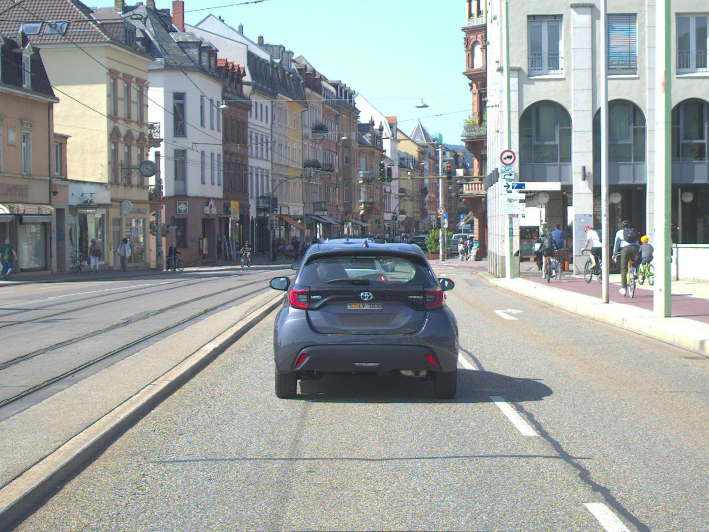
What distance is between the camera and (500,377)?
17.0 metres

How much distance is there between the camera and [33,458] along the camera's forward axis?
10.1 m

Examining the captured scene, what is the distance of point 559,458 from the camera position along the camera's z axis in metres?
10.6

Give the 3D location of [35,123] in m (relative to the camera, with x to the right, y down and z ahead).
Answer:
(-14.27, -6.33, 67.94)

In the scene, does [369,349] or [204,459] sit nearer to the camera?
[204,459]

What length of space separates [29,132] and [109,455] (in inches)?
2305

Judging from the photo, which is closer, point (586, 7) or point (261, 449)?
point (261, 449)

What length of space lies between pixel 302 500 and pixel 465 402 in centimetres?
549

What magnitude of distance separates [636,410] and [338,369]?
9.00ft

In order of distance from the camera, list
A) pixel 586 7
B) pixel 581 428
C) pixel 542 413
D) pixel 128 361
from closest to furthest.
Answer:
pixel 581 428 → pixel 542 413 → pixel 128 361 → pixel 586 7

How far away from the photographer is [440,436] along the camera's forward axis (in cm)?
1182

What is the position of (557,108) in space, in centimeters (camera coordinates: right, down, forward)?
(790, -607, 5899)

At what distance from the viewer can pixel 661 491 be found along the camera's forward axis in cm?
928

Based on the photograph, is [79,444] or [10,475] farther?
[79,444]

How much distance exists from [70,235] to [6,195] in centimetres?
963

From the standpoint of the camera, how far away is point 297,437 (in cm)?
1172

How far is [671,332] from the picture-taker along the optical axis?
76.7 feet

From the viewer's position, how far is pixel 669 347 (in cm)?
2226

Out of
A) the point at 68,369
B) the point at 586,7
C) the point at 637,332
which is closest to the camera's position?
the point at 68,369

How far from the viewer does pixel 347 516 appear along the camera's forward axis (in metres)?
8.47

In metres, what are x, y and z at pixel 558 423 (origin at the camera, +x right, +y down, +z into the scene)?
(1.71, 1.31, 12.70)

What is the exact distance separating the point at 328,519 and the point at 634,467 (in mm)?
2938

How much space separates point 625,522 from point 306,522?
5.71 ft
